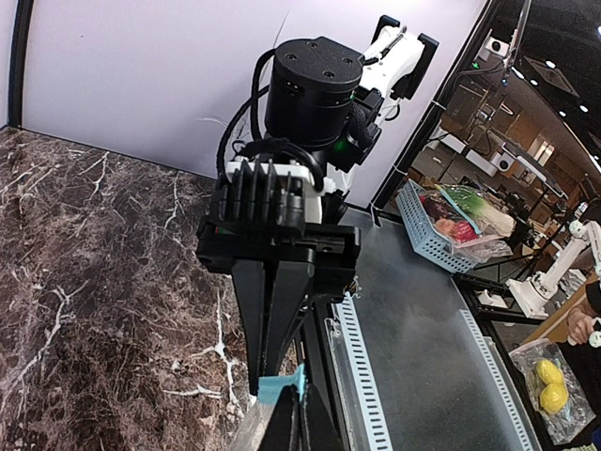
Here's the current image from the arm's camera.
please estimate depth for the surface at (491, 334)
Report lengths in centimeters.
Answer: Around 67.1 centimeters.
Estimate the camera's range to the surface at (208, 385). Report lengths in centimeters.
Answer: That's 35.0 centimeters.
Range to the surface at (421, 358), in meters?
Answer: Its depth is about 0.523 meters.
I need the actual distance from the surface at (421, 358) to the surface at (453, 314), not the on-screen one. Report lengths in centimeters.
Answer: Roughly 20.8 centimeters.
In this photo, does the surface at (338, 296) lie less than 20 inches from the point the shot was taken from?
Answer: yes
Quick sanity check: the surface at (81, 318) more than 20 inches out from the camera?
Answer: no
